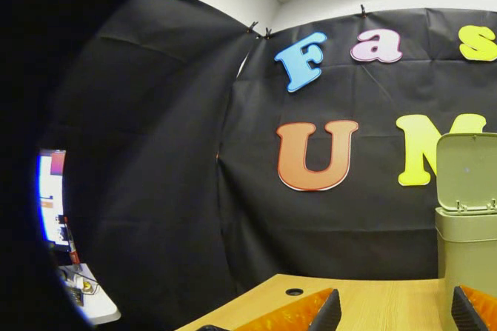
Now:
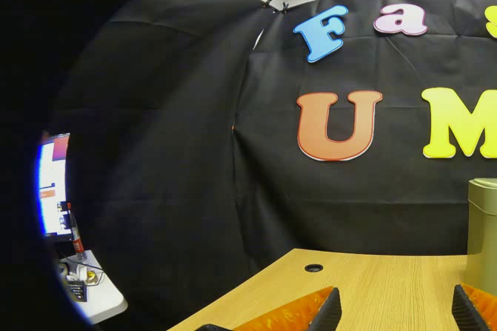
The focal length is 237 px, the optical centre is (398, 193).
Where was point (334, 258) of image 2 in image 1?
[314, 282]
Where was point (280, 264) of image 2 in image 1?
[263, 288]
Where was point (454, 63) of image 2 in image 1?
[428, 88]
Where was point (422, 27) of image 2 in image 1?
[397, 54]
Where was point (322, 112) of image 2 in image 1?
[301, 142]
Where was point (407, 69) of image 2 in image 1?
[382, 98]
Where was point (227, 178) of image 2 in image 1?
[212, 205]
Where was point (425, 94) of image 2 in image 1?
[400, 122]
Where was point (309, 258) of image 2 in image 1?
[291, 282]
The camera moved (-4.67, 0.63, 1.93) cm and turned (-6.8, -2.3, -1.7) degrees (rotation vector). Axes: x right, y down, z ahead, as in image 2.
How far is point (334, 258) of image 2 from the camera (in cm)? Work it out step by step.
In image 1: (314, 282)
Lens distortion: too large to triangulate
Depth ≈ 69.8 cm
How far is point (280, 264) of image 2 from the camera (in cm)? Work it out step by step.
In image 1: (263, 288)
Lens distortion: too large to triangulate
Depth ≈ 60.6 cm
